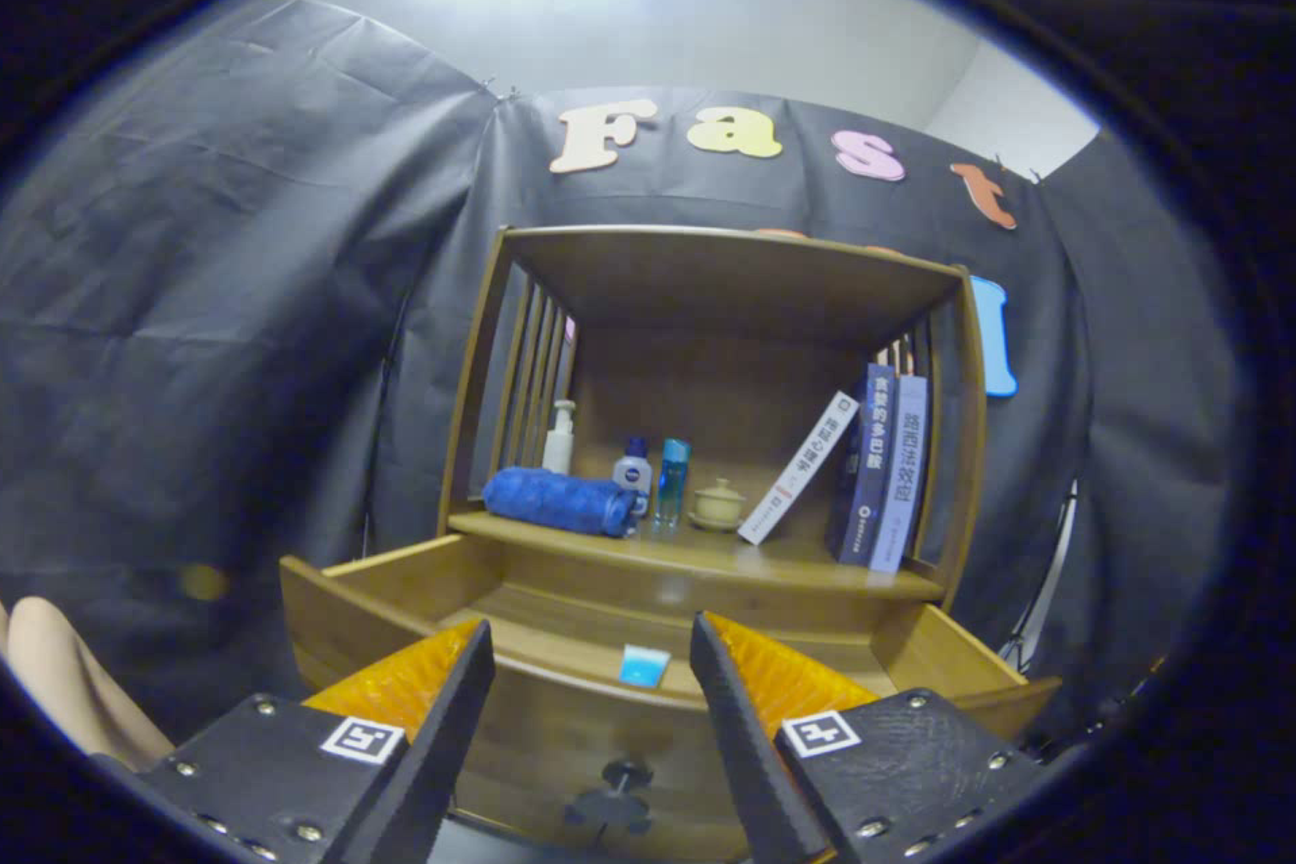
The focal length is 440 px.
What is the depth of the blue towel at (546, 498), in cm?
49.6
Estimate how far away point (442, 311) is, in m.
0.810
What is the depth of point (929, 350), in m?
0.426
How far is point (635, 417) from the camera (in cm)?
75.0
